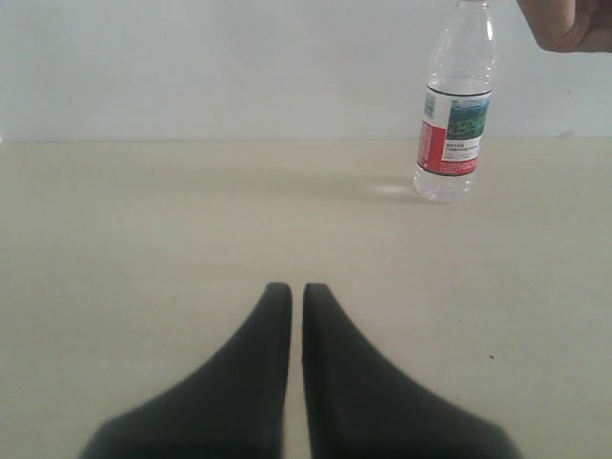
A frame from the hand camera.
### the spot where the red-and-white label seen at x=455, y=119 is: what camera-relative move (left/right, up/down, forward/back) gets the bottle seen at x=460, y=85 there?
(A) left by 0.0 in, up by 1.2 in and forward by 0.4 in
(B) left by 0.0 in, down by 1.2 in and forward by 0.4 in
B

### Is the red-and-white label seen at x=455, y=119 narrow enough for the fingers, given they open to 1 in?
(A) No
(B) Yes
A

